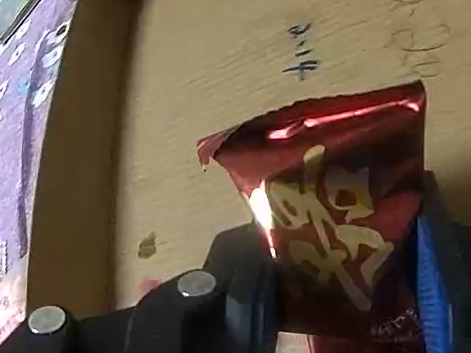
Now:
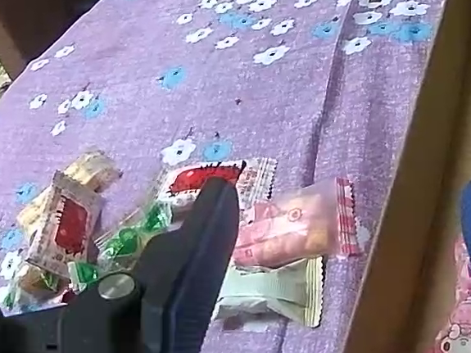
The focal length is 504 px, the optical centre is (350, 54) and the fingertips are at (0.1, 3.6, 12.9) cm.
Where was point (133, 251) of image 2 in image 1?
out of view
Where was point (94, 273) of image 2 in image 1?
out of view
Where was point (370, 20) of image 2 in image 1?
[55, 58]
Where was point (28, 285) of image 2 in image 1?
out of view
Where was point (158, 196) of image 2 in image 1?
out of view
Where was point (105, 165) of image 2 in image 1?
out of view
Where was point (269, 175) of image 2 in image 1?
[3, 259]
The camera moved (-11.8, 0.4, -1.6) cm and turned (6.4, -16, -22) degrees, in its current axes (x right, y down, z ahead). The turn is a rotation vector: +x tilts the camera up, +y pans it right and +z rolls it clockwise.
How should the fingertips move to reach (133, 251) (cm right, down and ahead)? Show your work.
In image 1: out of view, so can't triangulate
Depth by eye ~ 22.8 cm
Right of the camera ~ -11.2 cm
Down from the camera ~ 10.1 cm
From the fingertips = (right, down, depth) - fingertips = (-11.2, 10.1, 22.8) - (0.1, 3.6, 12.9) = (-11.3, 6.5, 9.9) cm
Between the fingers? no
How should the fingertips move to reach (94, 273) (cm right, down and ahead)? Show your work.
In image 1: out of view, so can't triangulate
Depth by eye ~ 21.1 cm
Right of the camera ~ -12.8 cm
Down from the camera ~ 10.9 cm
From the fingertips = (right, down, depth) - fingertips = (-12.8, 10.9, 21.1) - (0.1, 3.6, 12.9) = (-12.9, 7.3, 8.2) cm
Between the fingers? no
